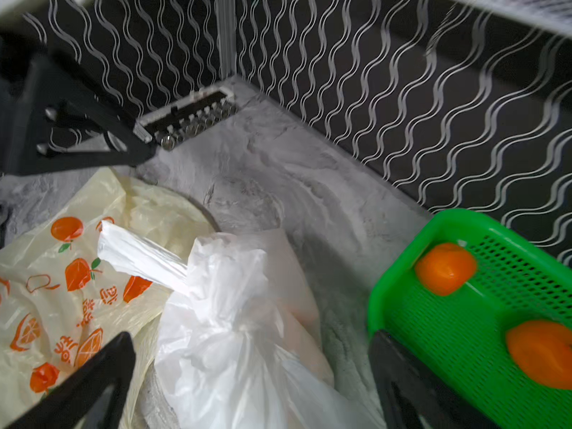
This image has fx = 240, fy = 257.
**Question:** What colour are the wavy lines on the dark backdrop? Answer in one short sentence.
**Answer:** The wavy lines are white.

**Question:** Range to the white bag seen at column 238, row 334? Answer in centimetres. Digits only.
**Answer:** 18.2

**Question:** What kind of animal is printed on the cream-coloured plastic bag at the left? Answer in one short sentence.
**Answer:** The bag isn't printed with animals but with orange fruit.

**Question:** How far is the spot at pixel column 11, row 39 from where the picture was taken? Answer in centimetres. Digits only.
**Answer:** 12.8

**Question:** Can you tell how far the spot at pixel column 460, row 222 is from the camera? Answer in centimetres. Digits only.
**Answer:** 39.5

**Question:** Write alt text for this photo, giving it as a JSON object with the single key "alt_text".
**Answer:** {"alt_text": "A tied white plastic bag on a grey marbled surface, between a fruit-print bag and a green container holding orange objects."}

**Question:** What's the z-distance of the spot at pixel column 399, row 354 from the camera? Answer in centimetres. Digits only.
**Answer:** 8.5

